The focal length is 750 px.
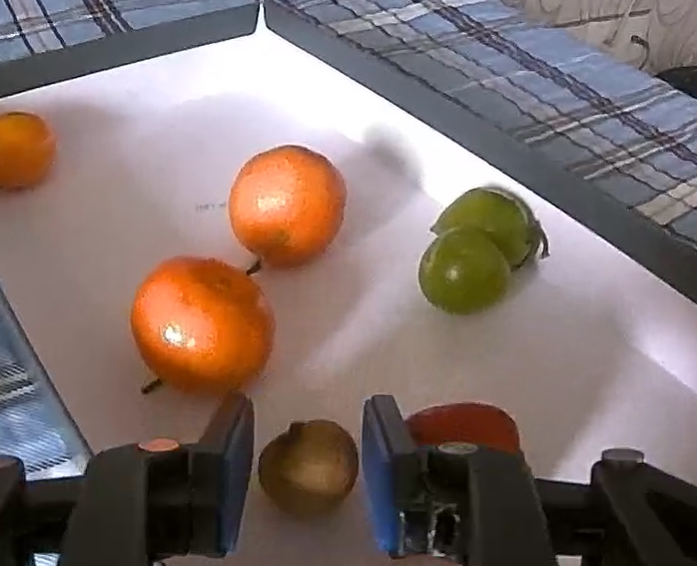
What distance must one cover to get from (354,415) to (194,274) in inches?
2.39

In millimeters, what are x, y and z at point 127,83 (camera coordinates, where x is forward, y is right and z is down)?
(321, -100, -90)

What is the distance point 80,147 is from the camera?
0.304m

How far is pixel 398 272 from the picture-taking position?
0.861ft

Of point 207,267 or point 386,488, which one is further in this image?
point 207,267

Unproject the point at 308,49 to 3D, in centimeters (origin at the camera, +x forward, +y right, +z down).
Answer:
(33.2, -1.8, -10.7)

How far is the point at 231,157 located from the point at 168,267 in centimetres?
12.0

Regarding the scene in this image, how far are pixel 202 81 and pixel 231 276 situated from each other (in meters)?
0.171

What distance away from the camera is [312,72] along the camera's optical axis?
334mm

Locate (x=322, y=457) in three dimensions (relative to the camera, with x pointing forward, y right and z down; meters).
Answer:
(0.157, -0.005, 0.037)

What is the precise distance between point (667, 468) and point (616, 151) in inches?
7.75

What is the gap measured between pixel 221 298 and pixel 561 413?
0.107 m

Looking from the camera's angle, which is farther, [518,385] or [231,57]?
[231,57]

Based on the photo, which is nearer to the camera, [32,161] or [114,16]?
[32,161]

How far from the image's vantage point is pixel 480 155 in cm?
27.3

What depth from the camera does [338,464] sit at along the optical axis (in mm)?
158

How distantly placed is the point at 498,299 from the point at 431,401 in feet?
0.173

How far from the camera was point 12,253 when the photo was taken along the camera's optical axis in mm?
251

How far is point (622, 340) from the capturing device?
24.3 centimetres

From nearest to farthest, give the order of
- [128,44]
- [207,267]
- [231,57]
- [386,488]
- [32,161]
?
[386,488] < [207,267] < [32,161] < [128,44] < [231,57]

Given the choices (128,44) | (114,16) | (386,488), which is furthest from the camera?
(114,16)

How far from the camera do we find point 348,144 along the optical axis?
0.323 meters

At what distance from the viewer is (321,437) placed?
15.9 cm
